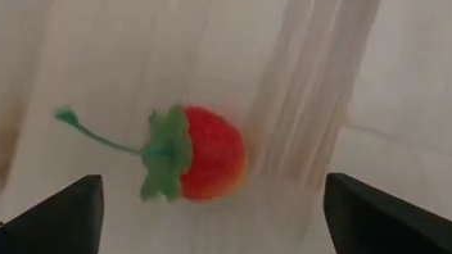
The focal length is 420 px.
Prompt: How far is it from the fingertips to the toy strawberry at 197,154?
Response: ~1 cm

